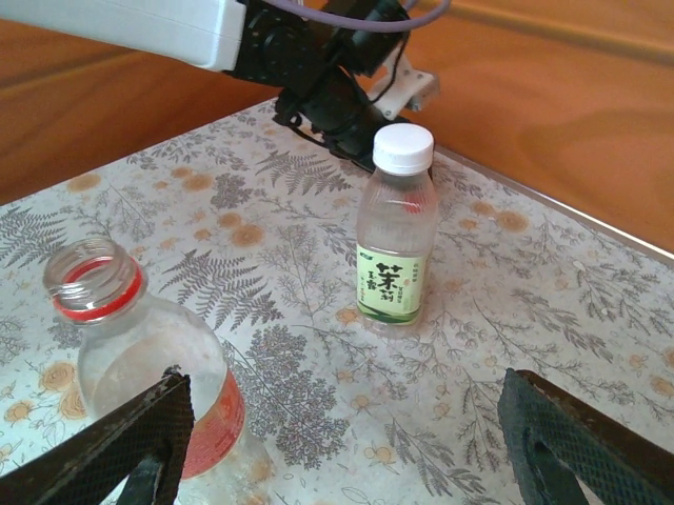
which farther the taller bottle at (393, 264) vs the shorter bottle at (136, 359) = the taller bottle
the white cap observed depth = 26.4cm
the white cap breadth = 3.9cm
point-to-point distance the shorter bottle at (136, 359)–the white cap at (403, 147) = 19.5cm
